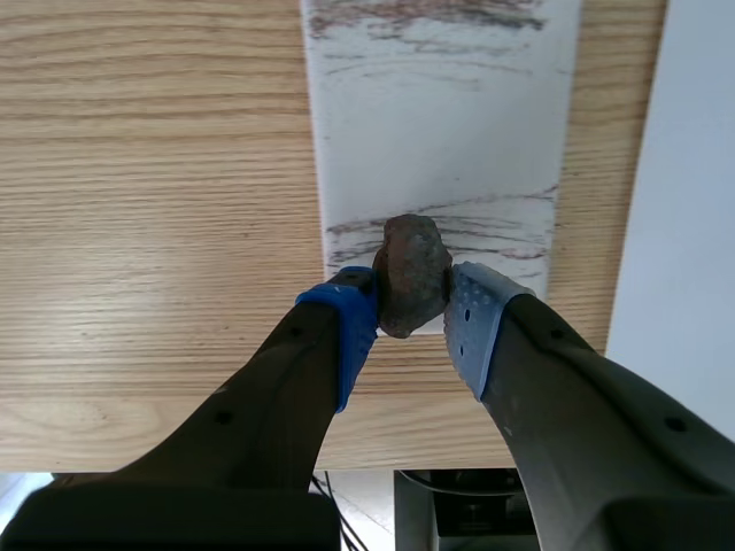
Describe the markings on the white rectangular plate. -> It has dark reddish-brown streaks and scratchy smudges across it.
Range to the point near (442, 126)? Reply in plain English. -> Estimated at 10.5 centimetres.
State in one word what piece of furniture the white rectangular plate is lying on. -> Table
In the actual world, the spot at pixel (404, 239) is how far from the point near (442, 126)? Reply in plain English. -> Close to 3.2 centimetres.
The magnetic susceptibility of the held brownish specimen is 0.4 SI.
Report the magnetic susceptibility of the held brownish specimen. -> 0.4 SI
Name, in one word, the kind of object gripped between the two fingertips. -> Rock
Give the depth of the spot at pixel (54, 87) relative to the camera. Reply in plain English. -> 11.5 centimetres or so.
